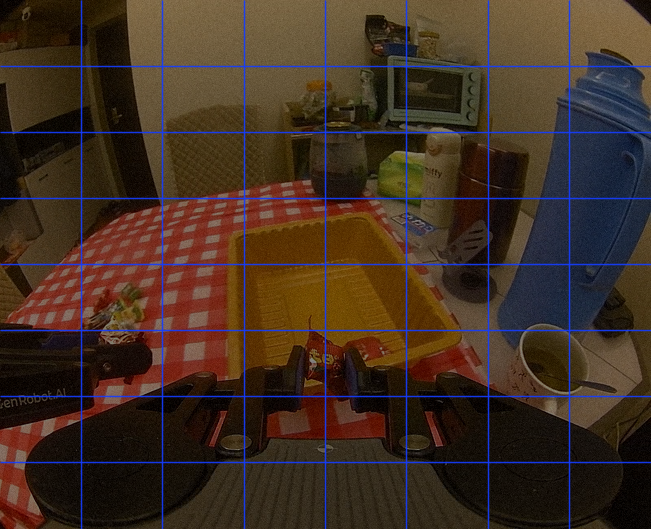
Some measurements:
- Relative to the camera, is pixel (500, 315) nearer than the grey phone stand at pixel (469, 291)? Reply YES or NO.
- YES
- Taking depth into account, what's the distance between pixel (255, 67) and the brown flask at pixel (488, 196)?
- about 1.272m
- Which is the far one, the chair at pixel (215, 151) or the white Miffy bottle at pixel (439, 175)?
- the chair
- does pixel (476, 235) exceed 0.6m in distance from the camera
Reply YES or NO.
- NO
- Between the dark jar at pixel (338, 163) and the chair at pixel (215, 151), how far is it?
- about 0.811m
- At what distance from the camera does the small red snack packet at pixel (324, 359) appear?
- about 0.131m
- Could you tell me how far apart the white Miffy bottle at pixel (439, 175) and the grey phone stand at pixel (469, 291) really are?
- about 0.214m
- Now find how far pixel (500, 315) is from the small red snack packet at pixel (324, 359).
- about 0.316m
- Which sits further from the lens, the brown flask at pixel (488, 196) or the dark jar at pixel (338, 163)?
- the dark jar
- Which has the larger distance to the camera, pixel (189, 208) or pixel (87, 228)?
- pixel (87, 228)
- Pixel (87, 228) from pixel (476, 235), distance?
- about 3.032m
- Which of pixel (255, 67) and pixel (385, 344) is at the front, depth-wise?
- pixel (385, 344)
